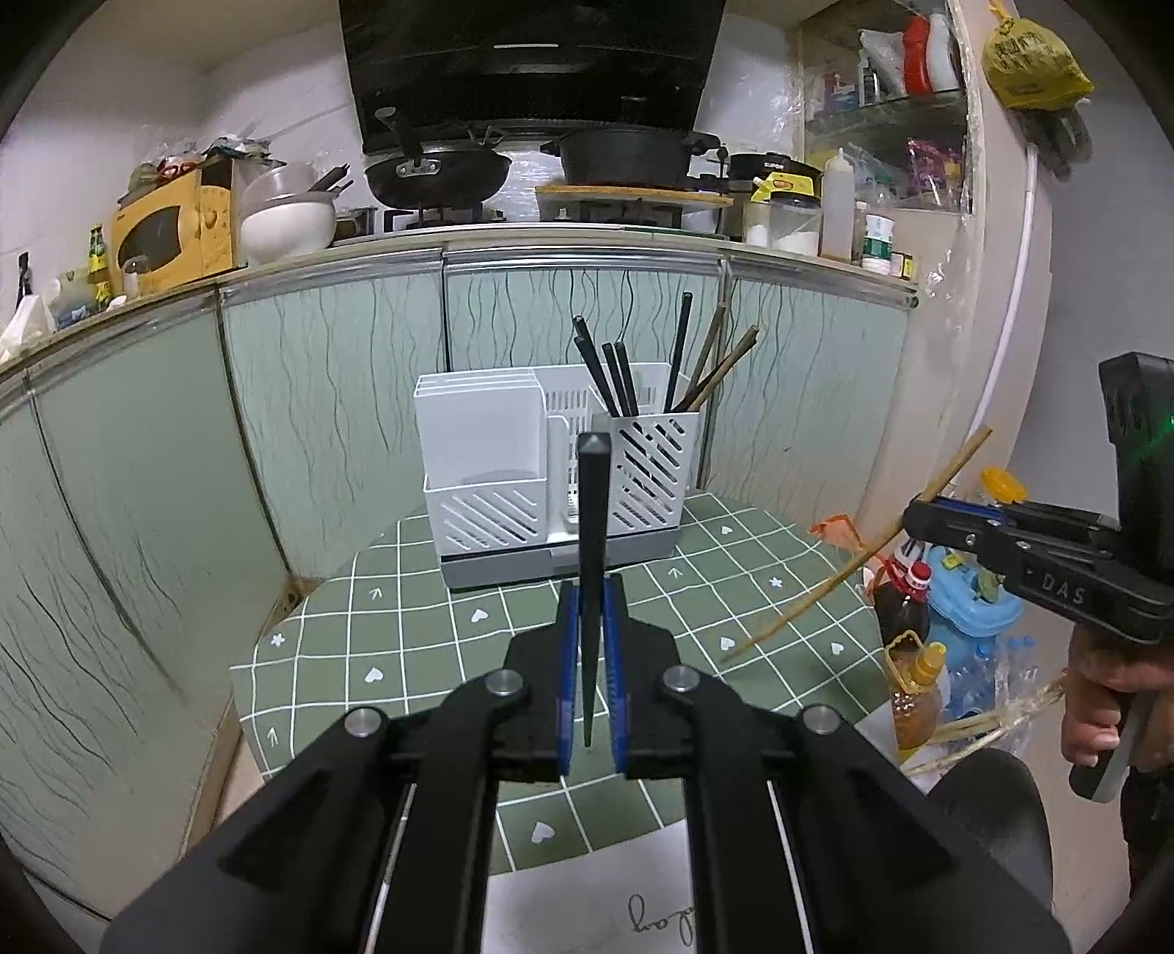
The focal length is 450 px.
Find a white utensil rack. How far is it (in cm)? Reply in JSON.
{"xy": [499, 435], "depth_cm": 36.9}
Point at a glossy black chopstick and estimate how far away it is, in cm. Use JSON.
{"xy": [682, 323], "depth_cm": 33.3}
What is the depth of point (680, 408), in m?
0.391
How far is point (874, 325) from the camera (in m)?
0.711
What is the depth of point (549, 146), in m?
0.842
